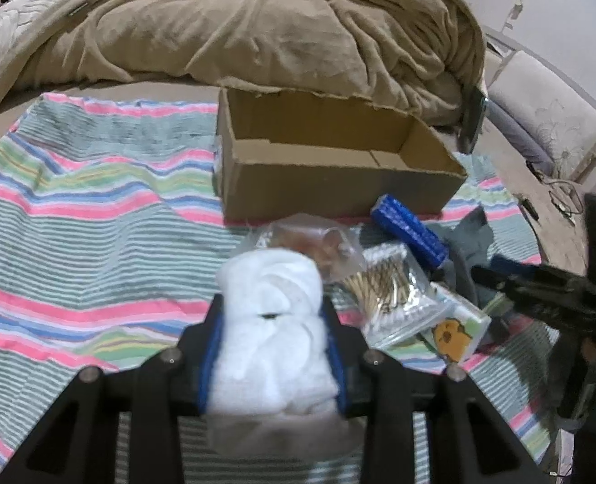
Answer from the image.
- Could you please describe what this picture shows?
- A black gripper is over a bed with a colourful striped cover, where a cardboard box, a blue packet and several small items lie, with a rumpled tan blanket behind them.
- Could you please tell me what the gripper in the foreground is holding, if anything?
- It is holding a rolled-up white cloth item.
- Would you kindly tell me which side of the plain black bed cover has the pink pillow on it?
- The bed cover is not plain black but multicoloured and striped, and no pink pillow is visible.
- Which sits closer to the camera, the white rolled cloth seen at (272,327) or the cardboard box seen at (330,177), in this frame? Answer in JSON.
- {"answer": "white rolled cloth"}
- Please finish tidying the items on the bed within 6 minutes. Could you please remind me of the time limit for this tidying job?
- 6 minutes
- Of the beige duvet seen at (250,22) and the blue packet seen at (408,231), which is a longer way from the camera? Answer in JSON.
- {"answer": "beige duvet"}
